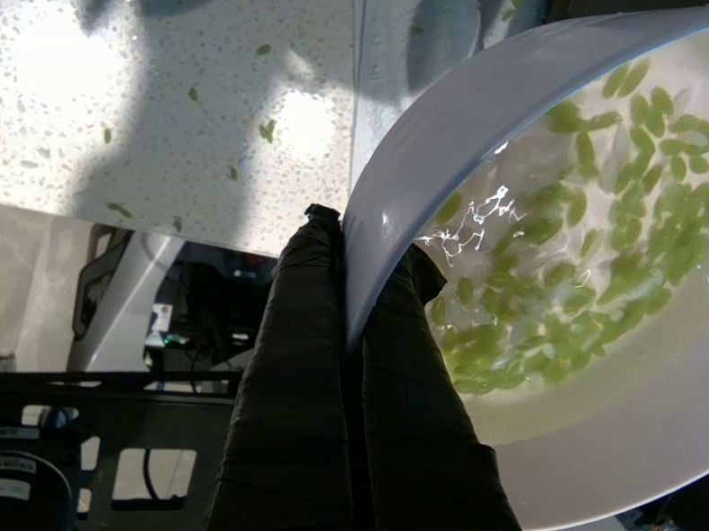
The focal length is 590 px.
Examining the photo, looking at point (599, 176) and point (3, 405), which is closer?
point (599, 176)

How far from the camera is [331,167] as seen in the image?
38.3cm

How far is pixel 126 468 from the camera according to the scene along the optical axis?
42.2 centimetres

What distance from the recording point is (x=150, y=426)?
1.332 ft

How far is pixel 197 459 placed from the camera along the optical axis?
0.438m

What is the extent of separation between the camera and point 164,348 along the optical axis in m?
1.237

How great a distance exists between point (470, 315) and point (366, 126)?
0.217 meters

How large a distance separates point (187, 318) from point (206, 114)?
92.2 cm

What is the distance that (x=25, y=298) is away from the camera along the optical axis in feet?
4.321

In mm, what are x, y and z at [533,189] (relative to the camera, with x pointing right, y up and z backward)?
(50, 21, -172)

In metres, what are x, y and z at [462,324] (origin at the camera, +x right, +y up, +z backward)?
(0.033, -0.018, -0.184)

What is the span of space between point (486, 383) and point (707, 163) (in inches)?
3.61

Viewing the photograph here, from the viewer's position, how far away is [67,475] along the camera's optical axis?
14.65 inches

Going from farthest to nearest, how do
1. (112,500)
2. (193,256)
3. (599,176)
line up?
(193,256) → (112,500) → (599,176)

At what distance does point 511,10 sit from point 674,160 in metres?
0.221

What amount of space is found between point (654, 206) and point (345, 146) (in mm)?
222

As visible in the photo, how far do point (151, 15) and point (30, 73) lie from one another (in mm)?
73

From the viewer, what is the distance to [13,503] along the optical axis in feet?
1.062

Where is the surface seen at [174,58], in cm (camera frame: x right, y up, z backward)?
(-10.1, 11.6, -31.8)

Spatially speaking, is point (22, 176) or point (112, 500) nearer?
point (22, 176)

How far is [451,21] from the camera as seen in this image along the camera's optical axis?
35.5 centimetres

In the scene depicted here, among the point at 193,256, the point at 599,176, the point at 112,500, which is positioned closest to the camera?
the point at 599,176

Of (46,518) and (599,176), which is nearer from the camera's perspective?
(599,176)
